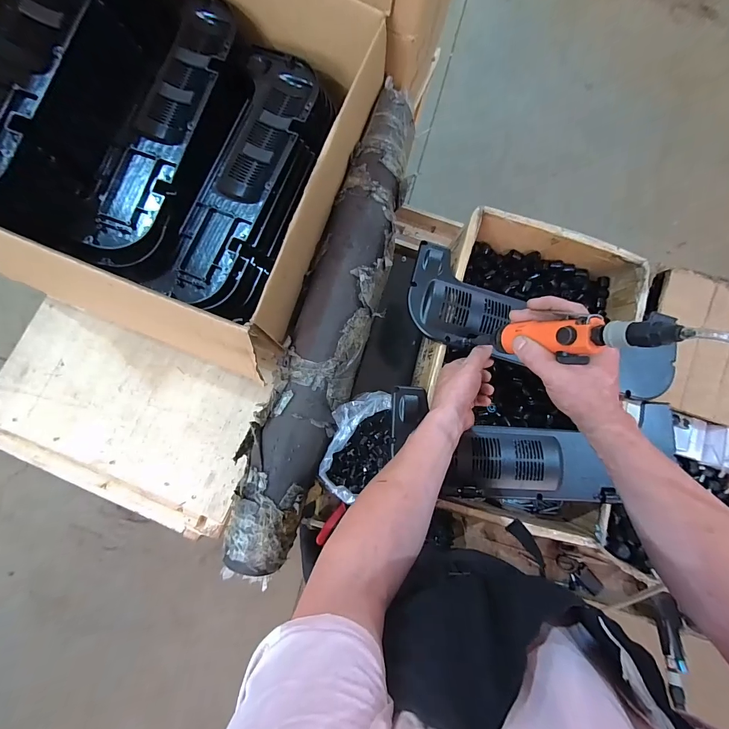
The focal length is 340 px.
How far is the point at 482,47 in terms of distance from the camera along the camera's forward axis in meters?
1.610

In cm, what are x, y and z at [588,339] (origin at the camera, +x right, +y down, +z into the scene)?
(22.2, -2.5, 34.1)

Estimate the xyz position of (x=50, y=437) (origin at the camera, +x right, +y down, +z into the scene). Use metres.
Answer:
(-0.608, 0.141, 0.667)

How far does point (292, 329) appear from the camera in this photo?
0.577 meters

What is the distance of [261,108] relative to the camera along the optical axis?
605mm

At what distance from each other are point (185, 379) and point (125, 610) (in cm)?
105.2

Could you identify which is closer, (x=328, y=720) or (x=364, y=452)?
(x=328, y=720)

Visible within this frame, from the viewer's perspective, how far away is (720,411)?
655 mm

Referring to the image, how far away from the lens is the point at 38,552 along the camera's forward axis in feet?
4.172

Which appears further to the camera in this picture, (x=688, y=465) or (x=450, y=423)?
(x=688, y=465)

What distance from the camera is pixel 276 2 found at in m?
0.578

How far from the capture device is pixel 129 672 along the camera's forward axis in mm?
1203

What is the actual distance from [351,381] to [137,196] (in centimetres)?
45.0

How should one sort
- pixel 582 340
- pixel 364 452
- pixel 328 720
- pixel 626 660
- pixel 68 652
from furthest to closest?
pixel 68 652
pixel 364 452
pixel 582 340
pixel 626 660
pixel 328 720

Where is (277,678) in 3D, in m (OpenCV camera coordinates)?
(-0.062, 0.225, 0.247)

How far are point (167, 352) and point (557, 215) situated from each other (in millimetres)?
1839

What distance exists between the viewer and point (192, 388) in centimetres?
71.3

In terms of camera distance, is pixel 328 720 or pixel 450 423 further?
pixel 450 423

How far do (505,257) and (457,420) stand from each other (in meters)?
0.415

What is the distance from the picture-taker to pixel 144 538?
1.258 meters

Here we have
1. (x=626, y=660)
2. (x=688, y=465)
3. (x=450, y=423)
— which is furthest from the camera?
(x=688, y=465)

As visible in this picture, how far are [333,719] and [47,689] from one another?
1618 millimetres

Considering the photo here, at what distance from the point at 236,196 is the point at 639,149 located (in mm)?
1961
